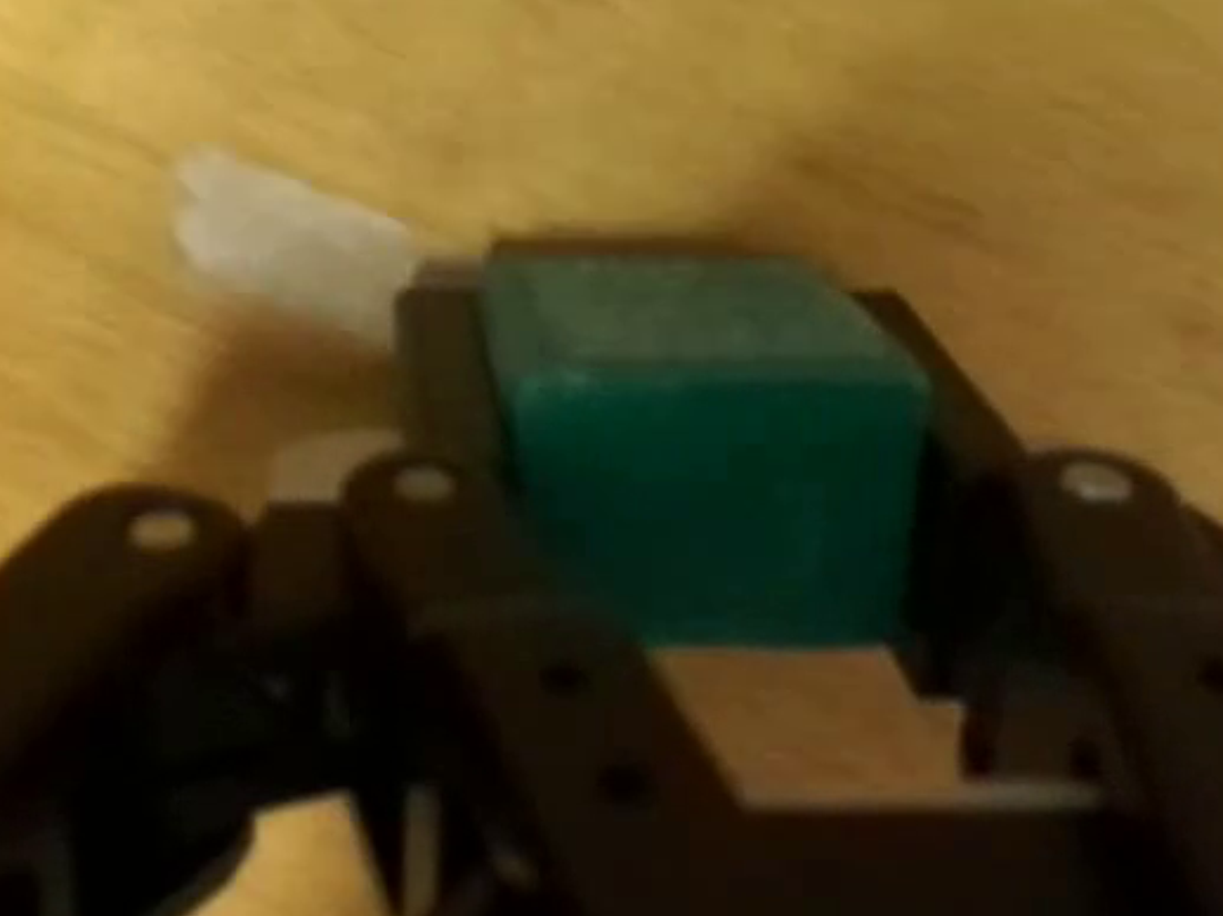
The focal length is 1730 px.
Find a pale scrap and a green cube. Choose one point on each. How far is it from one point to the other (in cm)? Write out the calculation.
Pale scrap: at (284, 237), depth ≈ 17.8 cm
Green cube: at (716, 496), depth ≈ 13.9 cm
Difference across the image ≈ 4.2 cm
Depth difference = 17.8 − 13.9 = 3.9 cm
Total distance = √(difference across the image² + depth difference²) = √(4.2² + 3.9²) = 5.7 cm
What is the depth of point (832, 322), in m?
0.15
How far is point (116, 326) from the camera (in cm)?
18.3
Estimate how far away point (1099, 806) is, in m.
0.10
